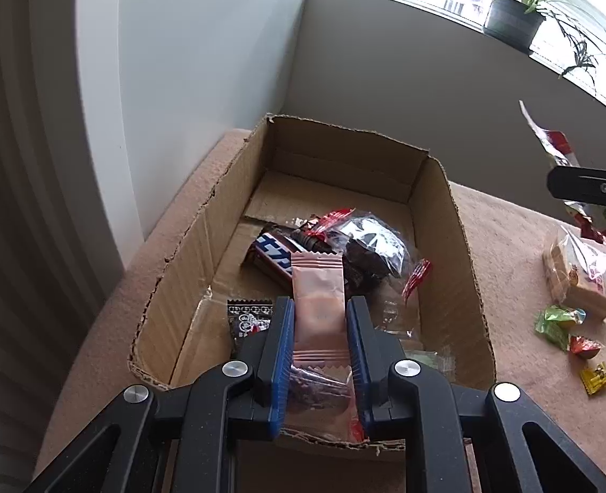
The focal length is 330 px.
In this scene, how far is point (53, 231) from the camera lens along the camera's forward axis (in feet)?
0.68

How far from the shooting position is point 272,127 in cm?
29.7

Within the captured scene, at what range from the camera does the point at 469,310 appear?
0.579ft

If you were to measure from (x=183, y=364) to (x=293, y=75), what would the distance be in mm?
728

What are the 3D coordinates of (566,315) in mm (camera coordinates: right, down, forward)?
(251, 73, 236)

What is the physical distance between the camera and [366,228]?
0.777 ft

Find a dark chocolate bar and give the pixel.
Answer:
(274, 252)

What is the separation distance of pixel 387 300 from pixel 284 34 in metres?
0.53

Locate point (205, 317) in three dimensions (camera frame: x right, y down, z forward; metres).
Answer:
(-0.062, 0.046, 0.202)

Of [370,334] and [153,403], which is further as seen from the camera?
[370,334]

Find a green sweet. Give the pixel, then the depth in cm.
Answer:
(554, 326), 24.1 cm

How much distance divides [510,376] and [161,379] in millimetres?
242

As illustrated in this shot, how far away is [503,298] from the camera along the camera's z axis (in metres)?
0.26

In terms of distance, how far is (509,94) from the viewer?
2.078 ft

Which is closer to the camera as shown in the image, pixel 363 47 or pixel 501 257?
pixel 501 257

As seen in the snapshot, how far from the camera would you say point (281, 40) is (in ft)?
1.70

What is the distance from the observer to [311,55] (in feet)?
2.22

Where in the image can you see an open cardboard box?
(455,240)

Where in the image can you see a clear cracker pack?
(580, 278)

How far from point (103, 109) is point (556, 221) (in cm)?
54.7

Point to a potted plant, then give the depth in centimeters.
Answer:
[516,14], 49.4 centimeters

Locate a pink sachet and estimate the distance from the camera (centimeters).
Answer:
(319,294), 13.4 centimeters

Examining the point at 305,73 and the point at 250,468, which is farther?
the point at 305,73
